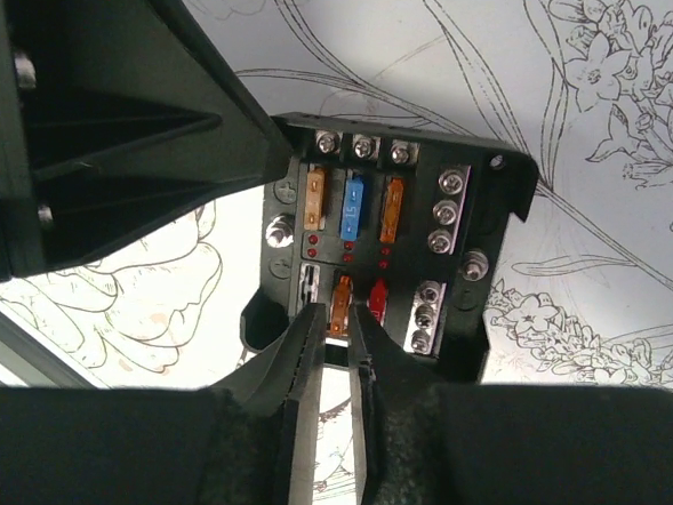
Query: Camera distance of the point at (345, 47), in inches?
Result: 6.2
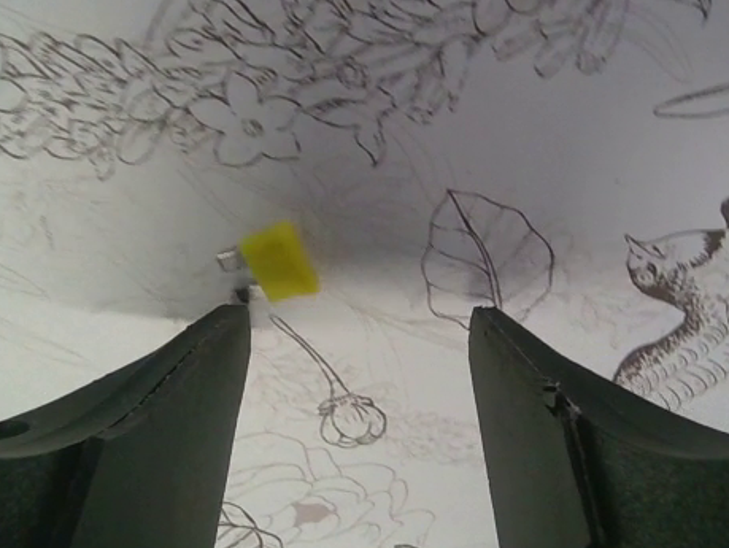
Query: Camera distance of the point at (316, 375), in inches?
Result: 6.6
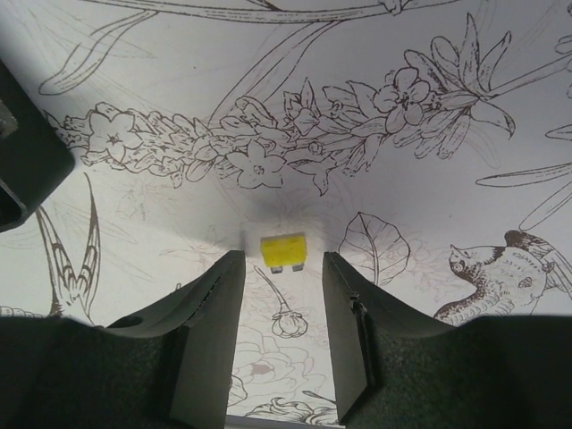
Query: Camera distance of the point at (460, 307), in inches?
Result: 7.3
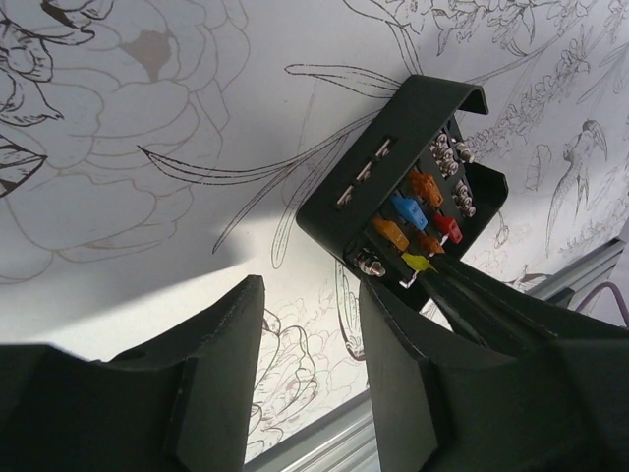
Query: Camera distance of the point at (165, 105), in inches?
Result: 4.5
